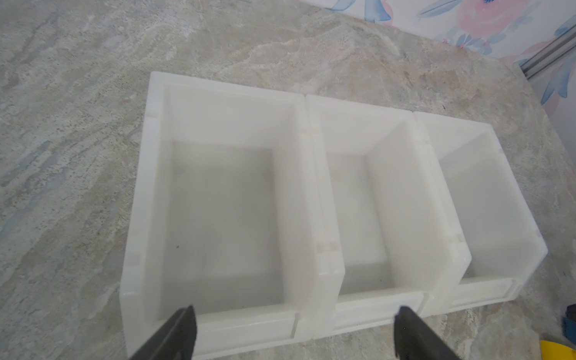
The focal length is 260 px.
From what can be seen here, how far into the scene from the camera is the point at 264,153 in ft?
0.914

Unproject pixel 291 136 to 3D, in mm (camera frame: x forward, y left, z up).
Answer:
(228, -3, 36)

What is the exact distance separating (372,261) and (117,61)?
330 mm

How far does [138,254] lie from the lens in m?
0.147

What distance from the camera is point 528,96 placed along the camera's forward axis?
1.762 feet

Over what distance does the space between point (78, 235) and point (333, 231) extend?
197 millimetres

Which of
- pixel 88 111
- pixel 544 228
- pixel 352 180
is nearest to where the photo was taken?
pixel 88 111

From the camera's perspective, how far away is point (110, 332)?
0.632 ft

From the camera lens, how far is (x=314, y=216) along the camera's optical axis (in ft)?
0.617

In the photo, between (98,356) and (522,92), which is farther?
(522,92)

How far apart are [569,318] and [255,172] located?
16.71 inches

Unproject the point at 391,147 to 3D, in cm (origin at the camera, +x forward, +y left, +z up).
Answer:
(27.9, -11.3, 3.3)

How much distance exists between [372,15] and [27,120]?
1.681 feet

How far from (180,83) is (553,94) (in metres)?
0.810

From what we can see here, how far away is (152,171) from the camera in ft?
0.543

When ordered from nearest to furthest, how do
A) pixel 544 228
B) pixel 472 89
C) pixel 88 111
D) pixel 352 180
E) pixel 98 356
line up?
1. pixel 98 356
2. pixel 88 111
3. pixel 352 180
4. pixel 544 228
5. pixel 472 89

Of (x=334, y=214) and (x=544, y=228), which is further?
(x=544, y=228)

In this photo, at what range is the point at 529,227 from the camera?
0.852ft

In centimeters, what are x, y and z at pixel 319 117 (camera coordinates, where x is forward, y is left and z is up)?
(22.1, -2.7, 5.0)

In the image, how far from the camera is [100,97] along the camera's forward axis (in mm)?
253

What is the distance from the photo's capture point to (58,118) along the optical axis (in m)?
0.234

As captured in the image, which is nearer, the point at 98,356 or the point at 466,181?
the point at 98,356

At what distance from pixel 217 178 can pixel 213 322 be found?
12.2cm
